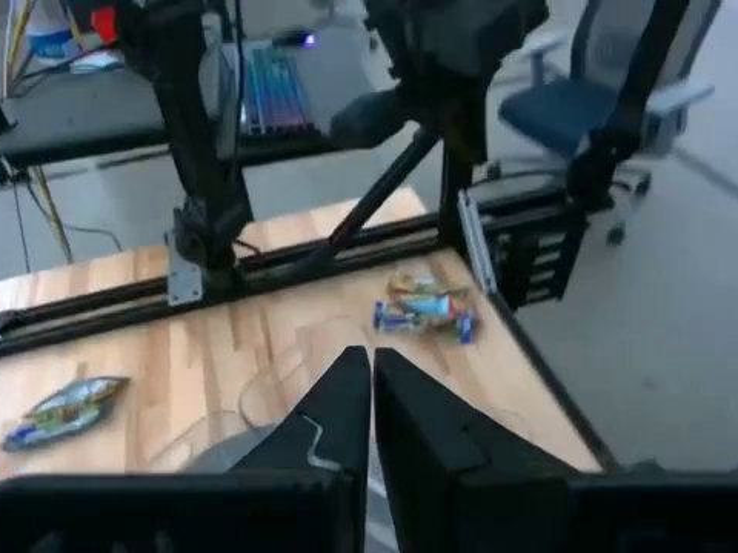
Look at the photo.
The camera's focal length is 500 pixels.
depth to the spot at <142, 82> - 98.0 cm
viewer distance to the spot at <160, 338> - 68.5 cm
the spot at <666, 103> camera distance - 168.5 cm
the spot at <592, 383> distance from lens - 156.2 cm
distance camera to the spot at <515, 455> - 6.3 cm
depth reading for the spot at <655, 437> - 143.2 cm
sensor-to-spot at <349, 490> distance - 4.0 cm
